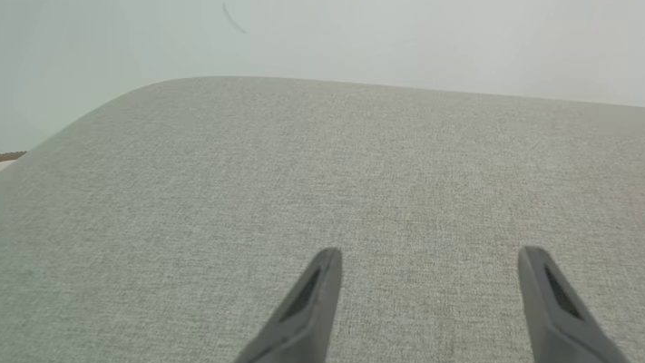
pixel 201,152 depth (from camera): 319 mm
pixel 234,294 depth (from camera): 208 mm
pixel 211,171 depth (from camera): 298 mm
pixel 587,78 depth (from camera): 542 mm
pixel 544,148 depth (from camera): 292 mm
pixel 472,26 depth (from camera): 548 mm
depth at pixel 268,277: 215 mm
